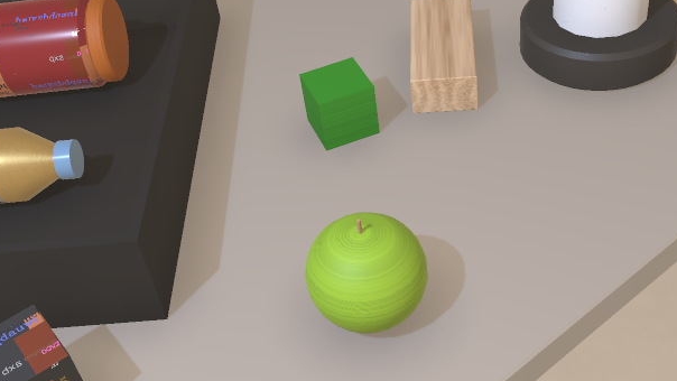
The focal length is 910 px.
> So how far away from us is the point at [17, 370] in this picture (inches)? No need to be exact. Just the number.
20
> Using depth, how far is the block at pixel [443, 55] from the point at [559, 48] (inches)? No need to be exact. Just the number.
4
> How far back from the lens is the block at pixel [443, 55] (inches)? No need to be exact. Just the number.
29
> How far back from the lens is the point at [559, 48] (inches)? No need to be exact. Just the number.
28
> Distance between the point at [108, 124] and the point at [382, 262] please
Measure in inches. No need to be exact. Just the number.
14
